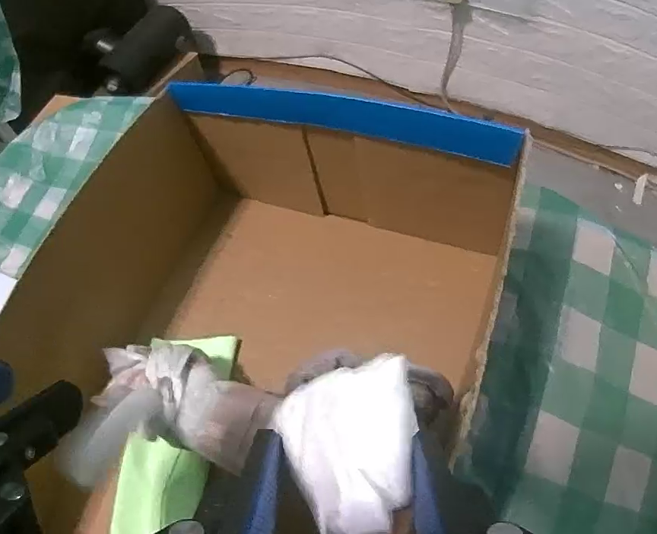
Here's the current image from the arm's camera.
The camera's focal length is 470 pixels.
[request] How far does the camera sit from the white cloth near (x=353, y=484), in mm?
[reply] Approximately 110 millimetres.
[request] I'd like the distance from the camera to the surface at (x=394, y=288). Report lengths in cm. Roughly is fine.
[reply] Its depth is about 30 centimetres.
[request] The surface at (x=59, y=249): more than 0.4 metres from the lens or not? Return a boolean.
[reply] false
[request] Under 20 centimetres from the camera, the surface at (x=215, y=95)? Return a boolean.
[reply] false
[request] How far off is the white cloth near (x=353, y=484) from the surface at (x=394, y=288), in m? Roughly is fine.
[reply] Straight line: 0.20 metres.
